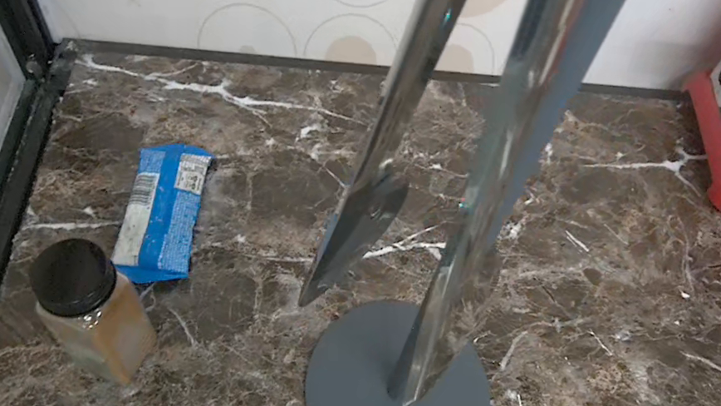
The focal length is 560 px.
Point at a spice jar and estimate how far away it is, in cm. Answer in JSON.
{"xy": [90, 307], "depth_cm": 31.5}
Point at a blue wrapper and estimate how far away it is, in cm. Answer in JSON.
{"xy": [150, 255], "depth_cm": 43.2}
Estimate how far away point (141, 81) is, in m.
0.536
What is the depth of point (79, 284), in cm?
31.3
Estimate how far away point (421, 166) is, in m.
0.533
